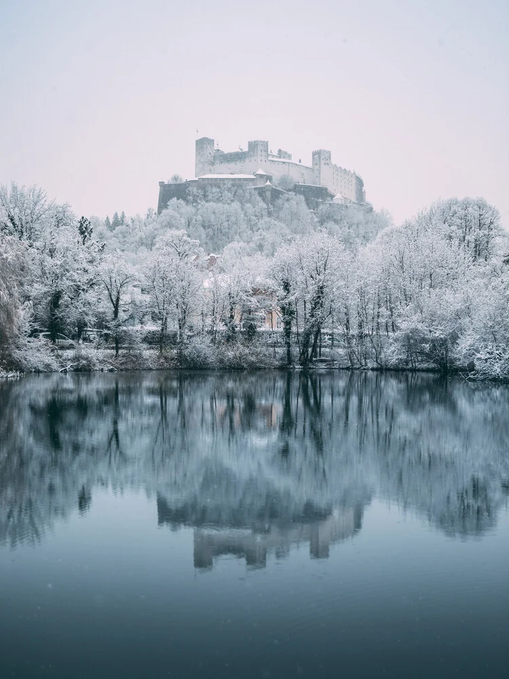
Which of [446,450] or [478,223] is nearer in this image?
[446,450]

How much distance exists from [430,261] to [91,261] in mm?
22246

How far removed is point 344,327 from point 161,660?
35.9 m

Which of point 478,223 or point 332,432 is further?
point 478,223

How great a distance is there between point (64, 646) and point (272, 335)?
35.4 meters

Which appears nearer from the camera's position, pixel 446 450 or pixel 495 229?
pixel 446 450

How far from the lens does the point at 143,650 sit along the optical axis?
5.10 metres

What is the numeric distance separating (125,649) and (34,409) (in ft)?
47.7

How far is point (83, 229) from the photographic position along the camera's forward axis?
46875mm

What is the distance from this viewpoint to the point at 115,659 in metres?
4.95

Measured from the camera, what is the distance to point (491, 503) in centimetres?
942

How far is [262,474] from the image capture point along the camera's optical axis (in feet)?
36.0

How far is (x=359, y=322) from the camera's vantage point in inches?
1574

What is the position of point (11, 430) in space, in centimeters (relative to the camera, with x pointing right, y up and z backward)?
(-587, -219, -1480)

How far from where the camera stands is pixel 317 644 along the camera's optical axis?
5.24 metres

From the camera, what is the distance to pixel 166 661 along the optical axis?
4934 mm

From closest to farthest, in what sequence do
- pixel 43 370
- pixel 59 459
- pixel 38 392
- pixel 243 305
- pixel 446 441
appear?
pixel 59 459, pixel 446 441, pixel 38 392, pixel 43 370, pixel 243 305

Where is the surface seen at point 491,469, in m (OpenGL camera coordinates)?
(4.49, -2.47, -11.61)

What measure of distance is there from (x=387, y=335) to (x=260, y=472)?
2948 cm

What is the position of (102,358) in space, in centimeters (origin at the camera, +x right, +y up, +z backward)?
(-888, -109, -3581)

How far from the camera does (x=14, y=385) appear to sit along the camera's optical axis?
84.3ft

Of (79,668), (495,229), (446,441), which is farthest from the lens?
(495,229)

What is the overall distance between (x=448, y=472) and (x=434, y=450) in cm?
203
